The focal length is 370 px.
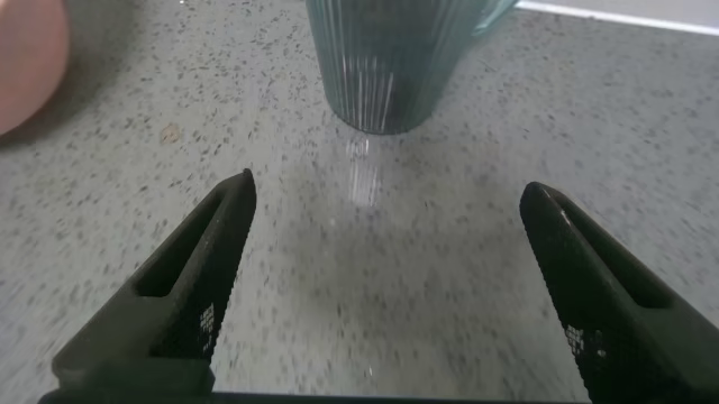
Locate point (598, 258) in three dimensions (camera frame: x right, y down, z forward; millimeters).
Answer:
(58, 13, 87)

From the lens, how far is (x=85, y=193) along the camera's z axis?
0.20m

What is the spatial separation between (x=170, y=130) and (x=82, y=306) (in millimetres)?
105

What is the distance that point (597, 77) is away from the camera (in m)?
0.24

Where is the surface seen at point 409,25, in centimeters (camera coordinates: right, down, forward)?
(1.9, -6.6, 13.2)

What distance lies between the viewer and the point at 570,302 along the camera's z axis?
3.72 inches

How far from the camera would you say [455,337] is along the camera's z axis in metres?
0.18

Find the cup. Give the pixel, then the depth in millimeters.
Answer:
(388, 56), 150 millimeters

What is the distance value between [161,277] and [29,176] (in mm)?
188

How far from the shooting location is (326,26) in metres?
0.15

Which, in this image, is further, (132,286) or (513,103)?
(513,103)

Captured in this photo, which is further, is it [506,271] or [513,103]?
[513,103]

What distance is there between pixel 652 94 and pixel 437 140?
147mm

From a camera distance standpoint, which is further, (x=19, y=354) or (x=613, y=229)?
(x=613, y=229)

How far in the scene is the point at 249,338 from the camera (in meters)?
0.18

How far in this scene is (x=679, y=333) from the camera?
7.0 centimetres

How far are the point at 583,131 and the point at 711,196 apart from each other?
0.260 ft

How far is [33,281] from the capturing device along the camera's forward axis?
0.18 metres
